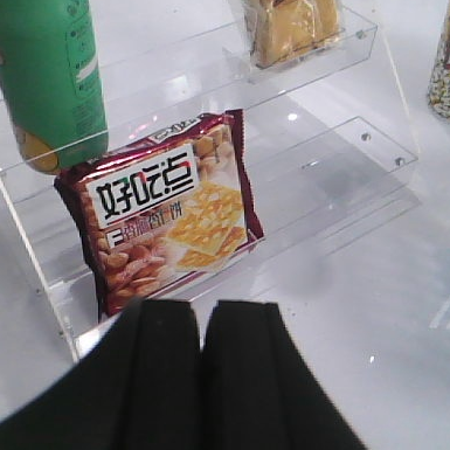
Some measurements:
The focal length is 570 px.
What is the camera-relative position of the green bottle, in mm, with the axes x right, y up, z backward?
(-97, 110, -331)
